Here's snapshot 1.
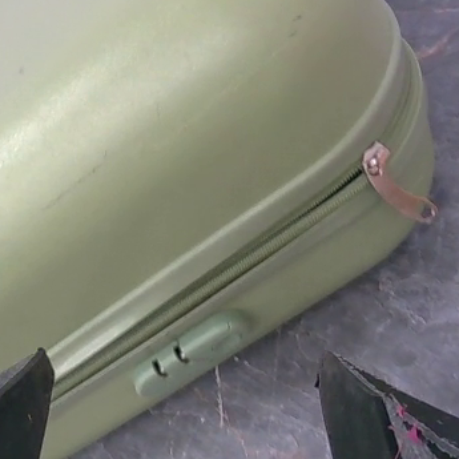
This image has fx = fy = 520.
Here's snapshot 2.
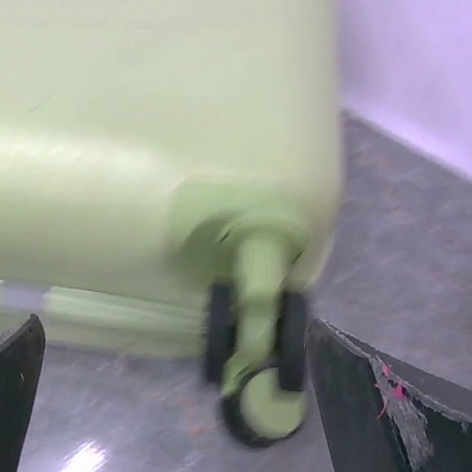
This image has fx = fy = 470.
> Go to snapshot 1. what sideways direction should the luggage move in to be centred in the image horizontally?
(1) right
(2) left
1
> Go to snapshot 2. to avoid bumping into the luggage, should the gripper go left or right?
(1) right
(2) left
1
